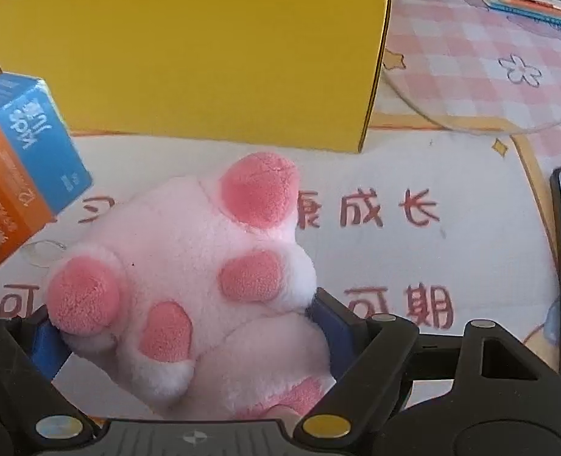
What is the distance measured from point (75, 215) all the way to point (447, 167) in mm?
245

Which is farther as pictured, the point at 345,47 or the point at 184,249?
the point at 345,47

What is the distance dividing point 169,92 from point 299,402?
205 millimetres

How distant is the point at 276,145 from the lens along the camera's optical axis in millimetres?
290

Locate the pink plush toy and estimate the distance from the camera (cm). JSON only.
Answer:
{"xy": [200, 263], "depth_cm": 11.3}

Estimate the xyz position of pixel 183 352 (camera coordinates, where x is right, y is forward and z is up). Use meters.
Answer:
(-0.023, 0.107, -0.031)

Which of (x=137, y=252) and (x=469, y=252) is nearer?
(x=137, y=252)

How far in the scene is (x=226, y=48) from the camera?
22.7 cm

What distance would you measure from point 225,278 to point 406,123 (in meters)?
0.24

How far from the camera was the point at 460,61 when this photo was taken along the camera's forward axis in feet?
1.15

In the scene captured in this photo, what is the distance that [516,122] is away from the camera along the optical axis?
317mm

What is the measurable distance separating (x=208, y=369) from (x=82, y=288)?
0.04 metres

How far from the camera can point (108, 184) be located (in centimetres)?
27.6

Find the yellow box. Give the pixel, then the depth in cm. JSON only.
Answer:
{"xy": [207, 55], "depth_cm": 23.1}

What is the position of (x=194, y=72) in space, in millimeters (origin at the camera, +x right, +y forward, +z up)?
(-47, 243, 87)

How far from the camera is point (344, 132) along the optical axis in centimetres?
27.5

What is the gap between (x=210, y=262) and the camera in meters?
0.11

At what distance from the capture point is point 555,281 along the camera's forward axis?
0.25 metres

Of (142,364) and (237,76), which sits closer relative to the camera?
(142,364)
